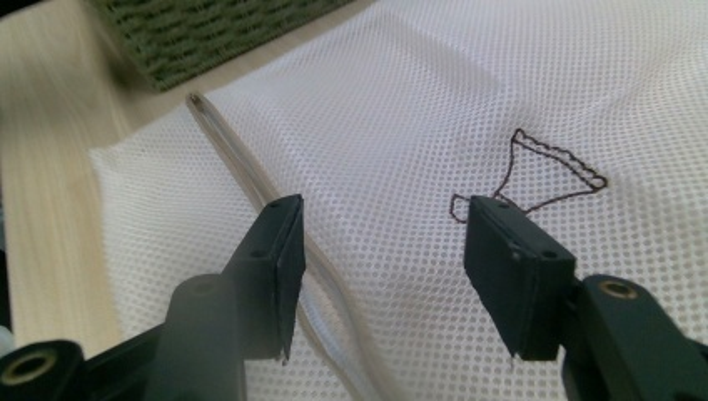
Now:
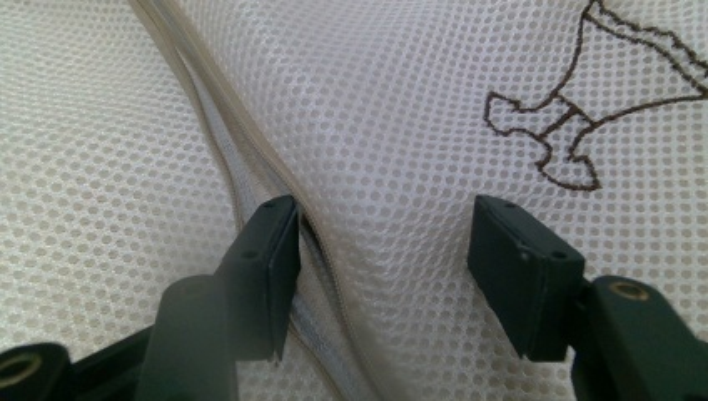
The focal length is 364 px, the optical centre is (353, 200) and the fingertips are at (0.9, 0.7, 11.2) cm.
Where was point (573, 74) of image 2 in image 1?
[509, 179]
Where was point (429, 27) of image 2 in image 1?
[410, 154]
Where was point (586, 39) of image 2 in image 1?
[516, 155]
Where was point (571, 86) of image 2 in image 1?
[508, 187]
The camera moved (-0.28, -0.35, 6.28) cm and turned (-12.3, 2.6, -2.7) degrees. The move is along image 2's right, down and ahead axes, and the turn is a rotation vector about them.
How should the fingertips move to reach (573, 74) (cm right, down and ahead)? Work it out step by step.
Match in image 1: (509, 179)
Lens distortion: small
With the camera's turn undone = (509, 179) rotated by (12.3, -2.6, 2.7) degrees = (497, 107)
Parallax in x = 497 − 573 = -76 px
Pixels from centre = 497 − 353 = 144 px
Depth = (focal length × move right − pixels from centre × move ahead) ÷ parallax = (364 × (-0.28) − 144 × 6.28) ÷ (-76) = (-101.92 − 904.32) ÷ (-76) = -1006.24 ÷ (-76) = 13.2 cm
Right of the camera = (x − centre x) × depth ÷ focal length = (573 − 353) × 13.2 ÷ 364 = 8.0 cm
Down from the camera = (y − centre y) × depth ÷ focal length = (74 − 200) × 13.2 ÷ 364 = -4.6 cm
From the fingertips = (right, down, depth) − fingertips = (8.0, -4.6, 13.2) − (0.9, 0.7, 11.2) = (7.1, -5.3, 2.0) cm
Is that point where the fingertips would close? no
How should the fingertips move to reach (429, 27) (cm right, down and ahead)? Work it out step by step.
Match in image 1: (410, 154)
Lens distortion: small
With the camera's turn undone = (410, 154) rotated by (12.3, -2.6, 2.7) degrees = (400, 74)
Parallax in y = 74 − 27 = 47 px
Pixels from centre = 74 − 200 = -126 px
Depth = (focal length × move down − pixels from centre × move ahead) ÷ parallax = (364 × (-0.35) − (-126) × 6.28) ÷ 47 = (-127.4 − (-791.28)) ÷ 47 = 663.88 ÷ 47 = 14.1 cm
Right of the camera = (x − centre x) × depth ÷ focal length = (429 − 353) × 14.1 ÷ 364 = 2.9 cm
Down from the camera = (y − centre y) × depth ÷ focal length = (27 − 200) × 14.1 ÷ 364 = -6.7 cm
From the fingertips = (right, down, depth) − fingertips = (2.9, -6.7, 14.1) − (0.9, 0.7, 11.2) = (2.0, -7.4, 2.9) cm
Is that point where the fingertips would close? no
